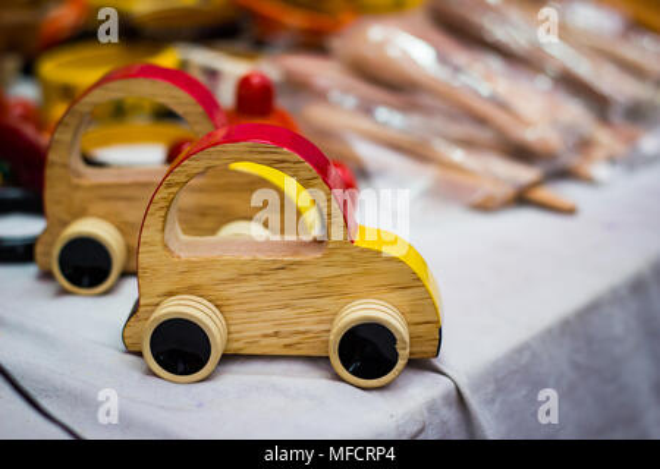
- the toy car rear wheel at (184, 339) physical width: 3.5 centimeters
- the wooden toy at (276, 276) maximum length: 12.2 centimeters
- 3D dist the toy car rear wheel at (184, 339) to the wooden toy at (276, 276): 4.4 centimeters
